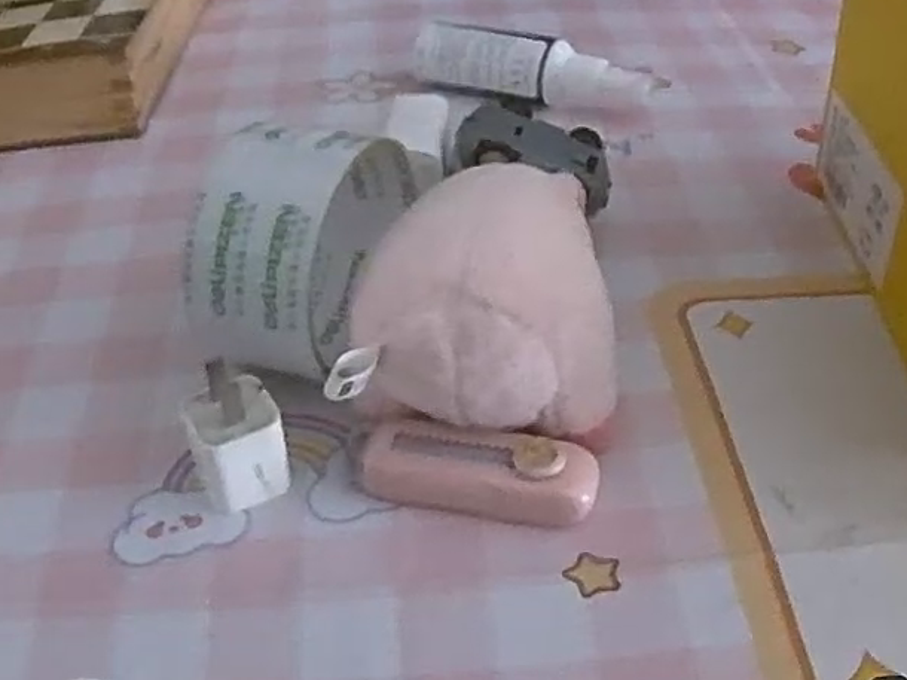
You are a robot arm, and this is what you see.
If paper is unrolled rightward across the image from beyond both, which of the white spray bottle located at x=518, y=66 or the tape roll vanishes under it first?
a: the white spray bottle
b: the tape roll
b: the tape roll
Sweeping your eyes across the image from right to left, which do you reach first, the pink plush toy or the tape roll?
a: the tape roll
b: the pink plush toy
b: the pink plush toy
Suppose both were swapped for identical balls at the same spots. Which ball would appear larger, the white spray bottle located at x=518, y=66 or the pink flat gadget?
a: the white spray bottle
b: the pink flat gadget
b: the pink flat gadget
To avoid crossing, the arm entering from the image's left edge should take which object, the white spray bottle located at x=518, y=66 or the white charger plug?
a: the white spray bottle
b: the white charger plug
b: the white charger plug
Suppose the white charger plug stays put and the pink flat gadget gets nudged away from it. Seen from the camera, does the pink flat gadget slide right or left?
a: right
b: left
a: right
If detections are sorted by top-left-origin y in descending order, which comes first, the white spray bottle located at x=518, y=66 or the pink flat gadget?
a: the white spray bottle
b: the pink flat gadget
b: the pink flat gadget
